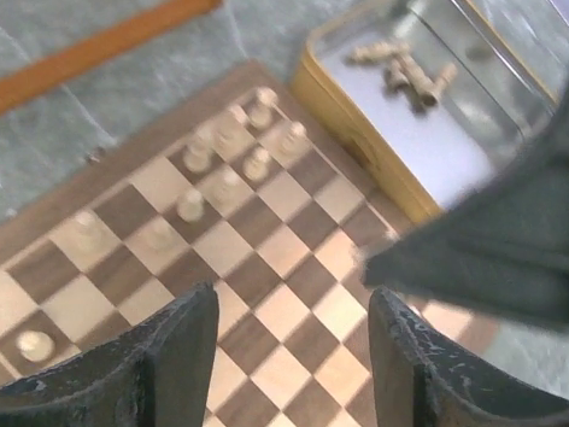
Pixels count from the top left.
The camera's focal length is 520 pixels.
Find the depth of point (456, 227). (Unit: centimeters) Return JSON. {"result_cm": 18.3}
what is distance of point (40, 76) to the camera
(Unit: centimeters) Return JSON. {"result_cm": 36.6}
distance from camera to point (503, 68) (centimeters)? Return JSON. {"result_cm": 47.9}
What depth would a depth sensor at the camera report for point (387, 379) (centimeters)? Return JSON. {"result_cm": 10.4}
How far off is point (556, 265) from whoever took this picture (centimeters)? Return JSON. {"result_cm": 16.8}
